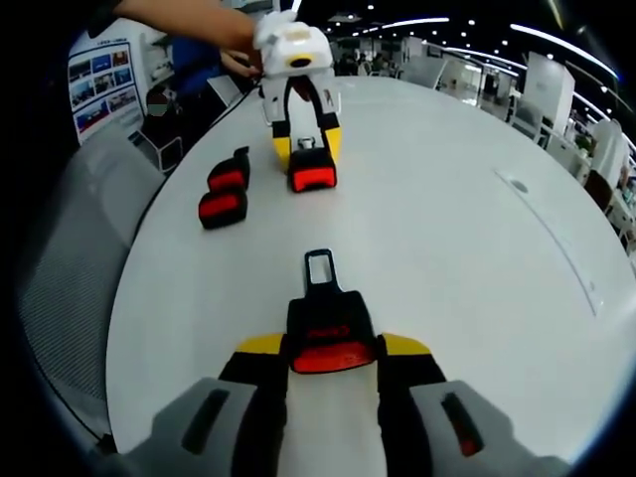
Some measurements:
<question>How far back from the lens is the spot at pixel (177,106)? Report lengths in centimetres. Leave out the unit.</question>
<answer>79.0</answer>
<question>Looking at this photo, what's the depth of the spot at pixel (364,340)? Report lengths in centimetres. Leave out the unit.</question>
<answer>10.3</answer>
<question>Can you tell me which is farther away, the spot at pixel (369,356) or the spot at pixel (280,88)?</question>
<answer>spot at pixel (280,88)</answer>
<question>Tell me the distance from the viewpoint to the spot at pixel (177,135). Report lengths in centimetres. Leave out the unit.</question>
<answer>125.4</answer>
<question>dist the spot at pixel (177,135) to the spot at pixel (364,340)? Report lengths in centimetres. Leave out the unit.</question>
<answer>195.4</answer>
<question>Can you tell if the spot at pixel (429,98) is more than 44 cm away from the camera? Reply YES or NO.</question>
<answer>YES</answer>
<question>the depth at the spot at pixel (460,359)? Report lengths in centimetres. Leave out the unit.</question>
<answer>10.9</answer>
